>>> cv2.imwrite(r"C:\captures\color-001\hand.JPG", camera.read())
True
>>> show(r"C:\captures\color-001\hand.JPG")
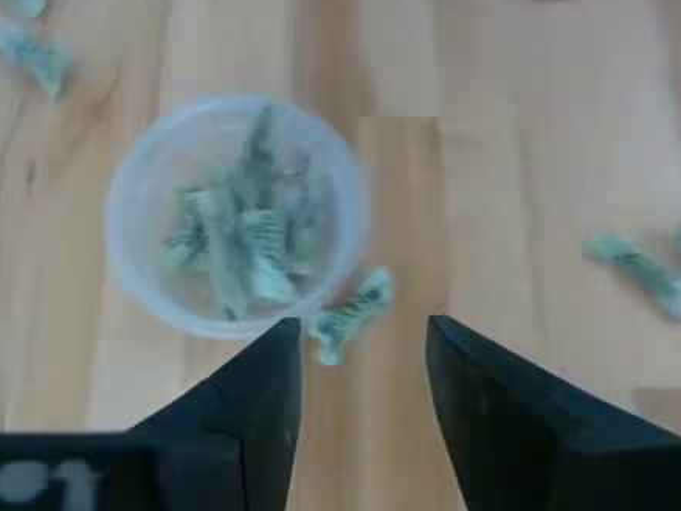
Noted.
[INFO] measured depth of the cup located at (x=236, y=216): 24 centimeters
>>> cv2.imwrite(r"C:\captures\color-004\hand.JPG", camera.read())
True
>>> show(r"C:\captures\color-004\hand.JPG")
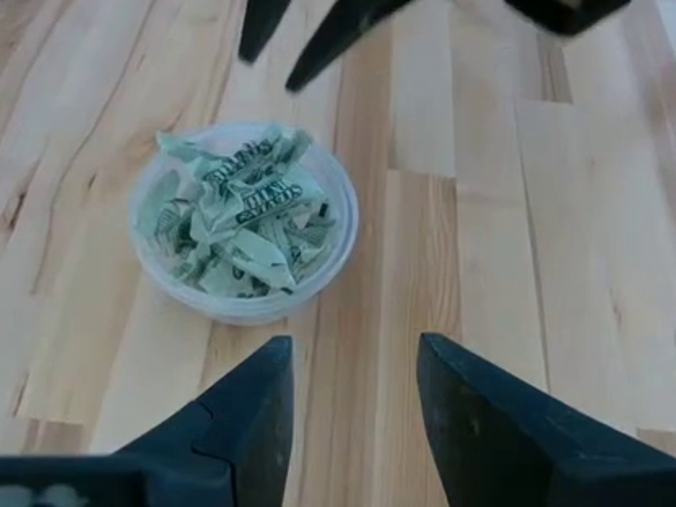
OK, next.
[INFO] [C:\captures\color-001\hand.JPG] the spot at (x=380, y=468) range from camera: 23 centimeters
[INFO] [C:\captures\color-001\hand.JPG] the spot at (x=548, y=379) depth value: 8 centimeters
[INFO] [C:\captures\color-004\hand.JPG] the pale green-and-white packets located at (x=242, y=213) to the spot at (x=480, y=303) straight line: 14 centimeters
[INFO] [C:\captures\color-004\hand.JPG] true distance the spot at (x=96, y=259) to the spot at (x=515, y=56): 33 centimeters
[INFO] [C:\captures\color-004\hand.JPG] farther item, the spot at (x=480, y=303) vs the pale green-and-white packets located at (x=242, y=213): the spot at (x=480, y=303)
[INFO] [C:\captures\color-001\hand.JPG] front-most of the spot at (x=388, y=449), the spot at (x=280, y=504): the spot at (x=280, y=504)
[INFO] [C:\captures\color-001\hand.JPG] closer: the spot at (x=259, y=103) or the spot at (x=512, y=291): the spot at (x=259, y=103)
